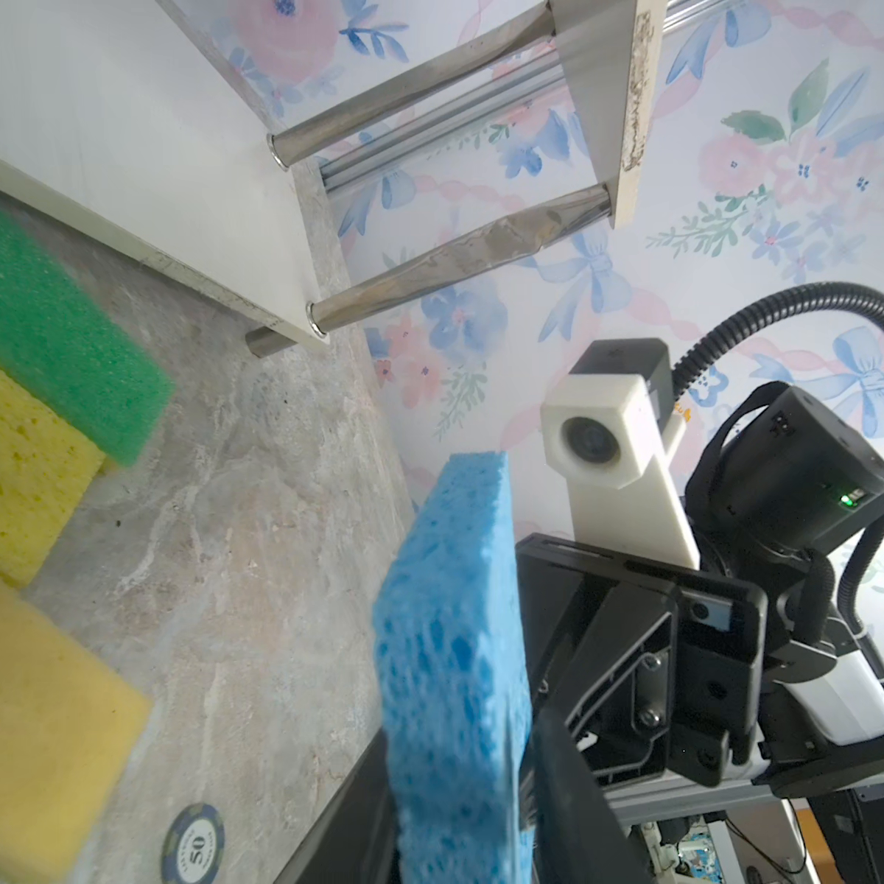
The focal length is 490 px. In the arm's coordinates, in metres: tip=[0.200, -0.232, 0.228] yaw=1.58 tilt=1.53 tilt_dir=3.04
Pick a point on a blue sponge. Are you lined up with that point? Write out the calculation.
Blue sponge: pixel (452, 676)
Where the gripper would land if lowered vertically: left of the image
Error right in the image ≈ -0.035 m, ignoring height (the point only appears right of the landing spot because of the viewpoint)
Error up in the image ≈ -0.012 m
Image right, in the arm's axes = (cos(yaw), sin(yaw)) = (cos(1.58), sin(1.58)) = (-0.009, 1.000)
Image up, in the arm's axes = (-sin(yaw), cos(yaw)) = (-1.000, -0.009)
Move = error right × image right + error up × image up = -0.035 × (-0.009, 1.000) + (-0.012) × (-1.000, -0.009) = (0.012, -0.035) m
Target = tip + move = (0.200, -0.232) + (0.012, -0.035) = (0.212, -0.267) m
Length of the move = √(0.012² + (-0.035)²) = 0.037 m
Lined up (within 0.02 m)? 0.037 ≥ 0.02, so no
